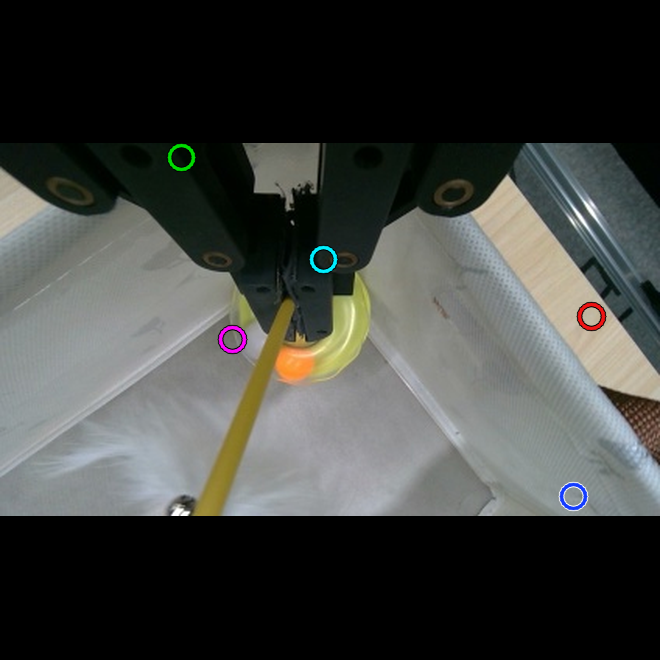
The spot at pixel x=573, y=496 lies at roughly 15 centimeters from the camera.
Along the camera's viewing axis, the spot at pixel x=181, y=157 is 5 centimeters out.
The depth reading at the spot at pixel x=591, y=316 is 31 centimeters.
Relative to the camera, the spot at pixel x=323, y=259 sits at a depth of 7 centimeters.
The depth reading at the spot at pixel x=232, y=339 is 27 centimeters.
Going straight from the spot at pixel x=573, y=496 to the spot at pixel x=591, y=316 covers 22 centimeters.
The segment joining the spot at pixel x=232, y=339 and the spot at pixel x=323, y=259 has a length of 21 centimeters.
